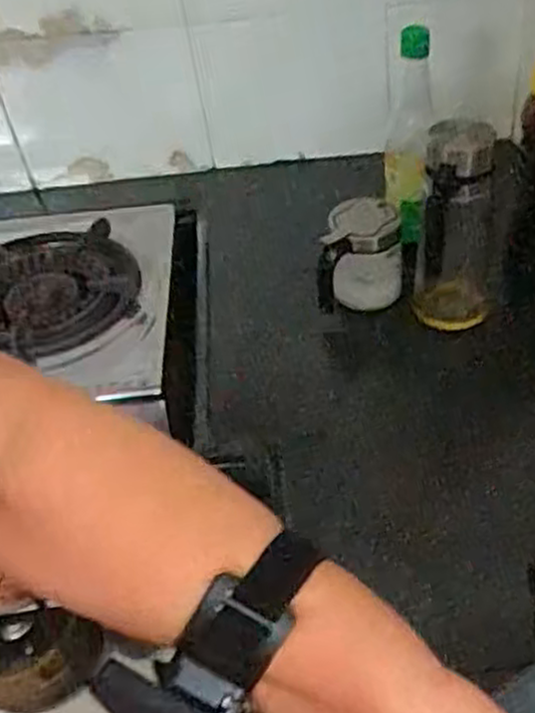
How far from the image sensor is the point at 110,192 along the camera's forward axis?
3.624 ft

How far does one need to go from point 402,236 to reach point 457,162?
11.1cm

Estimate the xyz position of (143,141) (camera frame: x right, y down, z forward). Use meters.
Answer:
(-0.175, -0.311, 1.208)

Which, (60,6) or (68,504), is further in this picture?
(60,6)

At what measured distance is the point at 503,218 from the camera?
2.477 ft

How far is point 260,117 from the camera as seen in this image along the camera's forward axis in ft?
4.034

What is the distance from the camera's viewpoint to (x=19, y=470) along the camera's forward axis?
0.300 meters

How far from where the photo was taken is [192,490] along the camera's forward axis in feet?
1.017

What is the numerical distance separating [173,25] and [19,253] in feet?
1.117

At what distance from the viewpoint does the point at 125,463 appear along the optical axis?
0.299 m

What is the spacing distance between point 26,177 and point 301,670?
3.178 feet

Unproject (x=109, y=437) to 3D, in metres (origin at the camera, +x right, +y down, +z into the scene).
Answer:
(-0.060, 0.033, 0.305)

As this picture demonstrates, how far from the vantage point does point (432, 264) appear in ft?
2.603

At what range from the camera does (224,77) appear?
3.687ft

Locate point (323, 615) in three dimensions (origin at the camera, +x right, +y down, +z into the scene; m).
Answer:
(0.023, 0.104, 0.295)

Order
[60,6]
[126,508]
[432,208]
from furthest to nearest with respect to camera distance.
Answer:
[60,6] → [432,208] → [126,508]

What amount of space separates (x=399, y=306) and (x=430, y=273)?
55 millimetres

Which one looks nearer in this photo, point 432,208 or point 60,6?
point 432,208

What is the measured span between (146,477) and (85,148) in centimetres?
99.6

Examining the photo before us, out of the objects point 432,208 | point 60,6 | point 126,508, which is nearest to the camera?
point 126,508

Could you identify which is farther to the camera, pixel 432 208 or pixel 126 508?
pixel 432 208

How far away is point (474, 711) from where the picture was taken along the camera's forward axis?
0.929 feet

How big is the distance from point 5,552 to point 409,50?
2.204ft
